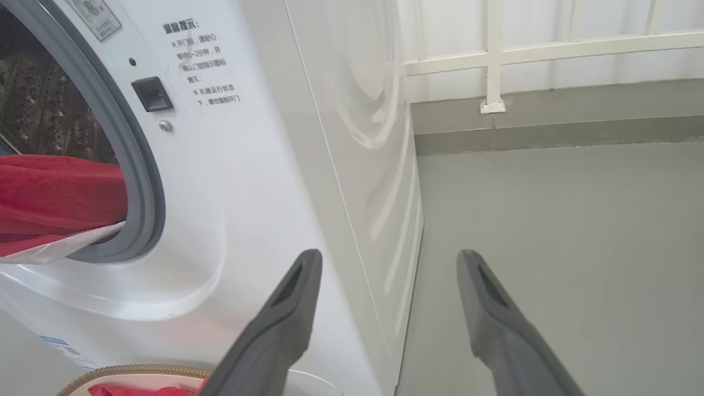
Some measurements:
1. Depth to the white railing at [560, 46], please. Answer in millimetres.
Around 842 mm
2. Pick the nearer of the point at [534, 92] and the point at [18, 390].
The point at [18, 390]
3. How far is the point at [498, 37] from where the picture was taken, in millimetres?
Around 853 mm
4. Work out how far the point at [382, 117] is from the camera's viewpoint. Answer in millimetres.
Around 417 mm
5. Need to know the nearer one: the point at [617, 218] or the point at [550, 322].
The point at [550, 322]
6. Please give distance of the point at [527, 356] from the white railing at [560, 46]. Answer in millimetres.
Around 1025 mm
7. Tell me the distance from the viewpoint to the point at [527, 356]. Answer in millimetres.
Around 61 mm
